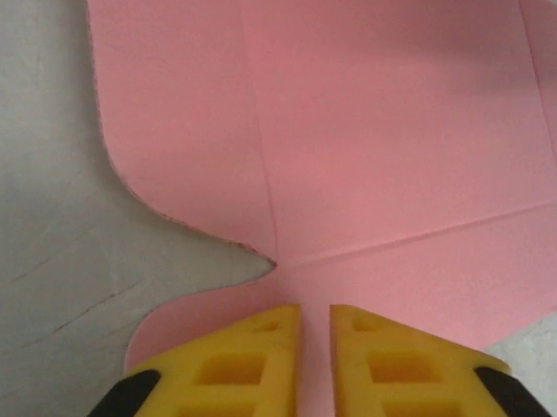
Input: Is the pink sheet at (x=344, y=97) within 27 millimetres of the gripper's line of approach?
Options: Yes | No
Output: No
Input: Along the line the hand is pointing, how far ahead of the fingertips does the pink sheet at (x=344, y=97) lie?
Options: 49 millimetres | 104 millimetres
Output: 49 millimetres
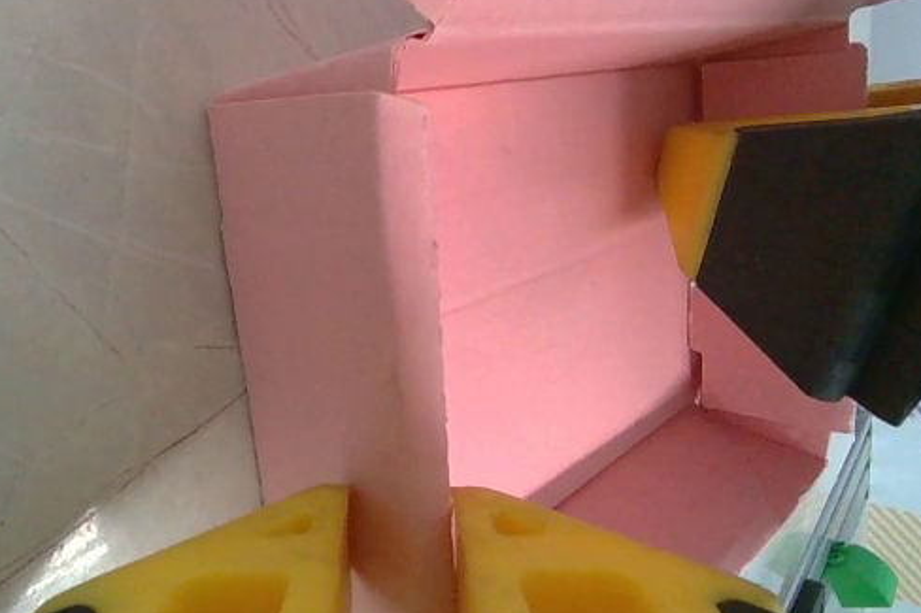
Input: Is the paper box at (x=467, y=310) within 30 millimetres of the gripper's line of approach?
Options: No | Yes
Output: Yes
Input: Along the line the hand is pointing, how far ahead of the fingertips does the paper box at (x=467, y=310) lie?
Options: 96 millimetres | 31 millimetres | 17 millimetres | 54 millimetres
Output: 54 millimetres
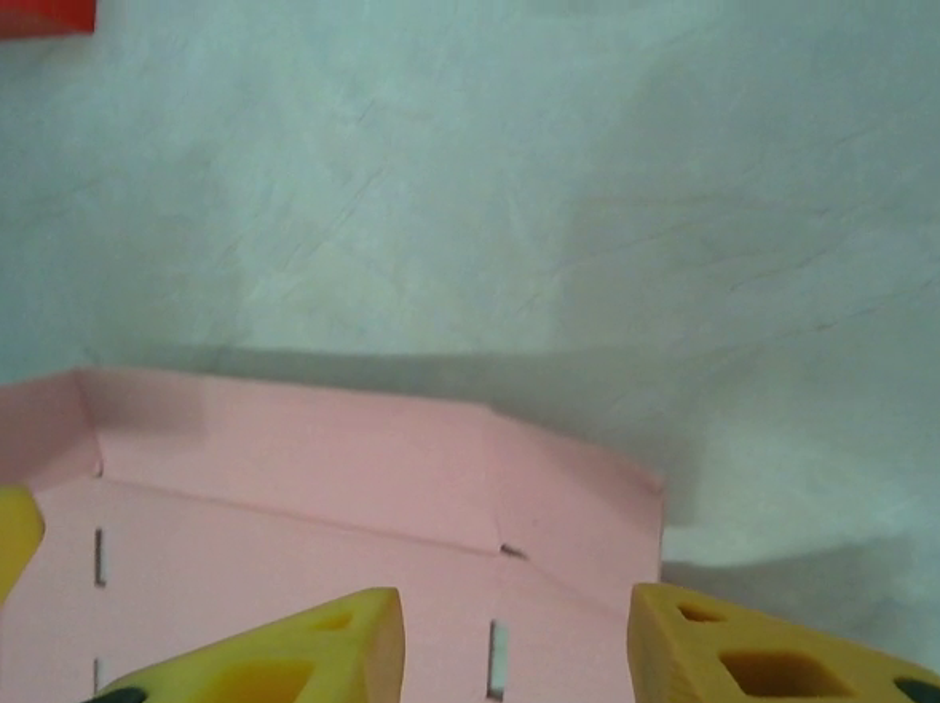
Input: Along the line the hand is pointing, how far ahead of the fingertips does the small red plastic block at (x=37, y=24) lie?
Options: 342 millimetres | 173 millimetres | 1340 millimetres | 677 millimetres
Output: 173 millimetres
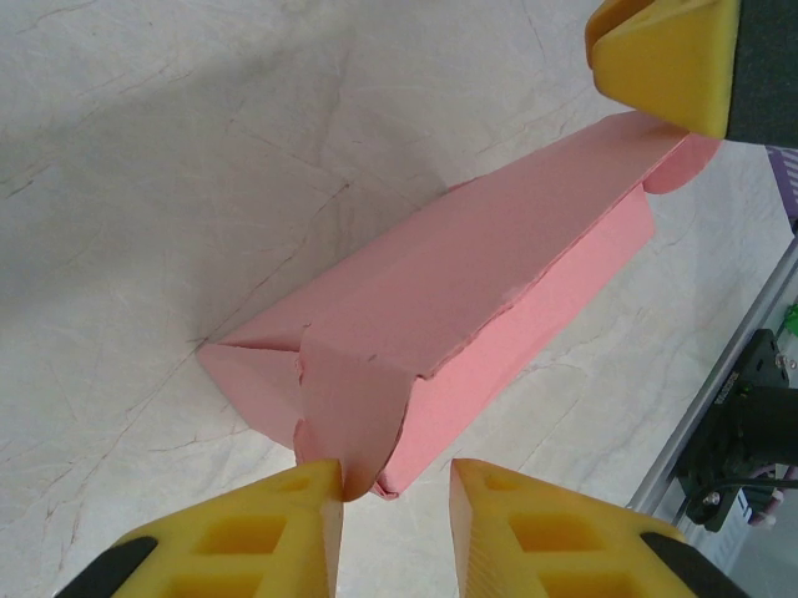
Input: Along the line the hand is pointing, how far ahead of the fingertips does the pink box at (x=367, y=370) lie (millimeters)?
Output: 9 millimetres
